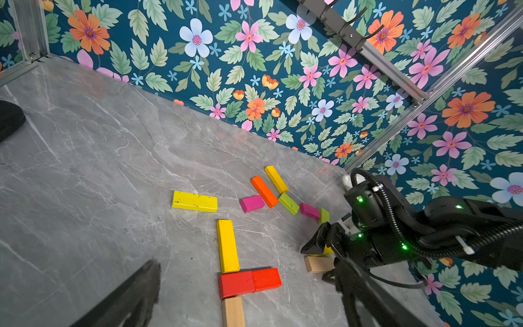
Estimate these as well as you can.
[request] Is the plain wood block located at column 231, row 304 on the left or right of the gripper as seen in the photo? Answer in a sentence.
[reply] To center on the plain wood block located at column 231, row 304, the arm must translate left.
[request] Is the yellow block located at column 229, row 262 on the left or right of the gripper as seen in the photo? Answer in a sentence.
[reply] To center on the yellow block located at column 229, row 262, the arm must translate left.
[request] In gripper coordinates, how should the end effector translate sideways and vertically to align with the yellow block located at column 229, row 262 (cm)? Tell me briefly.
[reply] Move the gripper 4.1cm to the left and 20.0cm down.
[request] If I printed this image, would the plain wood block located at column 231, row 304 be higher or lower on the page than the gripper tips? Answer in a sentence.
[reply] In the image, the plain wood block located at column 231, row 304 appears lower than the gripper tips.
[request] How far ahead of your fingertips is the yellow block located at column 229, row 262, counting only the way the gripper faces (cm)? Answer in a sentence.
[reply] The gripper's remaining advance to be level with the yellow block located at column 229, row 262 is 15.0cm.
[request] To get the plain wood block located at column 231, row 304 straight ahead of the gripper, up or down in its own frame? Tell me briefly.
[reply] Move down.
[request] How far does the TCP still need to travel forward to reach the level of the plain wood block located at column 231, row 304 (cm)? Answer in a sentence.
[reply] Along where the gripper points, the separation between its tips and the plain wood block located at column 231, row 304 is 9.7cm.
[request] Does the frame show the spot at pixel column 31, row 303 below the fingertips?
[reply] Yes.
